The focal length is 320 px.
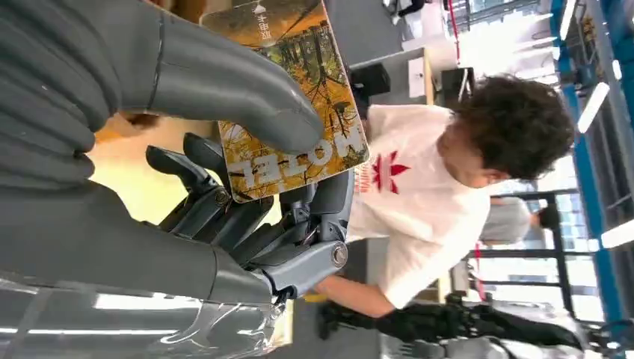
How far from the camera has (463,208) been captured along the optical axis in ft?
2.498

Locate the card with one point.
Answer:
(333,88)

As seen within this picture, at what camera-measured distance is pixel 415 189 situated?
805 mm
